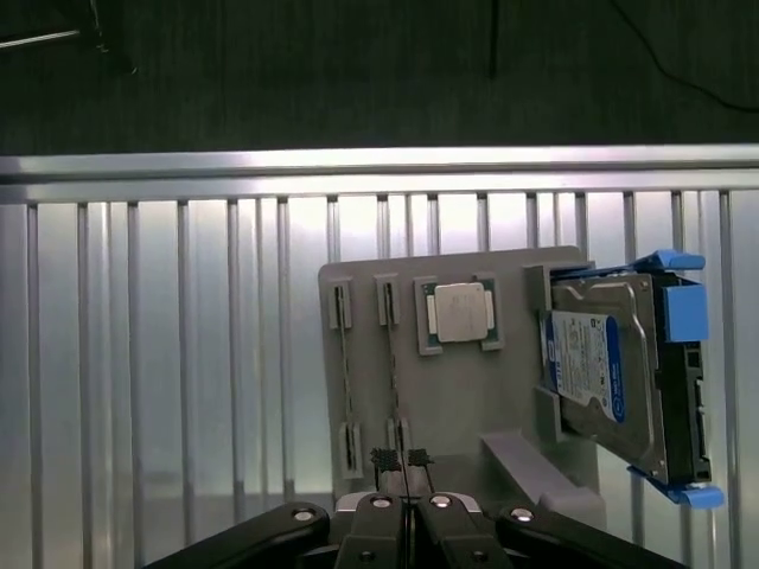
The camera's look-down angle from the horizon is 88 deg.
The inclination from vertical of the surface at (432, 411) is 89 deg.
